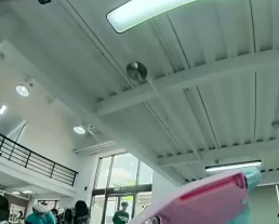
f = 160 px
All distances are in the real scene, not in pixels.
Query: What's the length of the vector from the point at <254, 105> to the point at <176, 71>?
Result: 126 centimeters
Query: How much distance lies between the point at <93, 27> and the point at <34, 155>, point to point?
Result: 762 centimeters
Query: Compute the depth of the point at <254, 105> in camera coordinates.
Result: 208 centimeters
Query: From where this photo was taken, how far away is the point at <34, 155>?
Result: 731 centimeters
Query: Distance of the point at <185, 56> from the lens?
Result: 184 centimeters
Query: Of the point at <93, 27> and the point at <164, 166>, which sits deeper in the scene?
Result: the point at <164, 166>
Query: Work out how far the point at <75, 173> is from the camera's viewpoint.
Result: 863 centimeters
